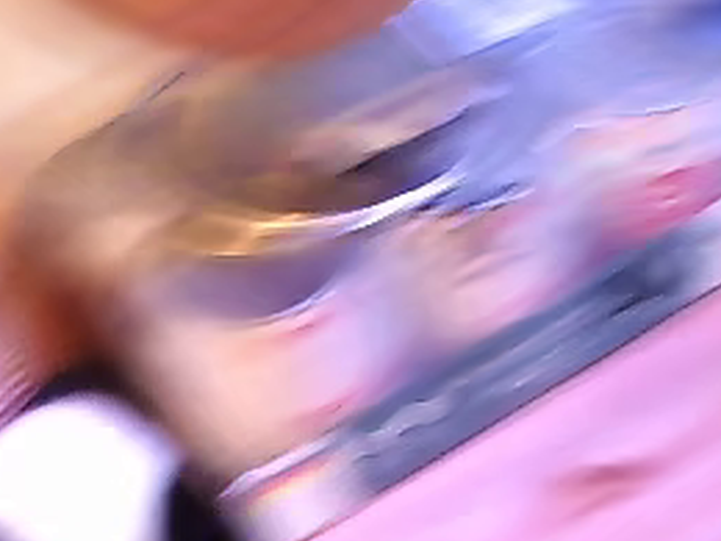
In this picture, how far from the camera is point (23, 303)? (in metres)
about 0.555 metres
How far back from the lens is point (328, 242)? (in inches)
about 20.1 inches
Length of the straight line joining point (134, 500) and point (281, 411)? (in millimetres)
about 69 millimetres
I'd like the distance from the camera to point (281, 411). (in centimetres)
about 51.5 centimetres
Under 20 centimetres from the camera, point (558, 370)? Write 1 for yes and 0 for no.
0
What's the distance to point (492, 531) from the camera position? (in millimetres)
about 525 millimetres
